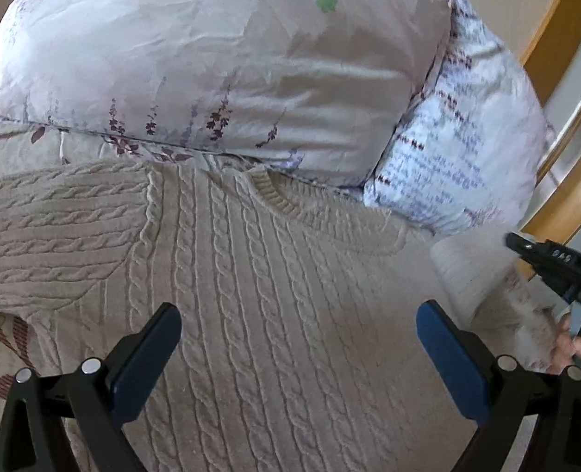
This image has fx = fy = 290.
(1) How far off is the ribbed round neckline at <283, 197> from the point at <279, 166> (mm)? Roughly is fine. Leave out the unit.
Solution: 42
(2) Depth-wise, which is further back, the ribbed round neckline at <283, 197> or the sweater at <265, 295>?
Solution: ribbed round neckline
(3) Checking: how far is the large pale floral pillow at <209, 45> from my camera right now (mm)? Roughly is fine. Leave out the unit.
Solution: 189
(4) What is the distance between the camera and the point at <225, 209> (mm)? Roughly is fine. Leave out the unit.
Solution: 242
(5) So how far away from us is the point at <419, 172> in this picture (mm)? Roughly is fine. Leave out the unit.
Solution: 353
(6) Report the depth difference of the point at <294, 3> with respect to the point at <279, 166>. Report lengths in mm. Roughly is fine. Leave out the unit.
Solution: -129
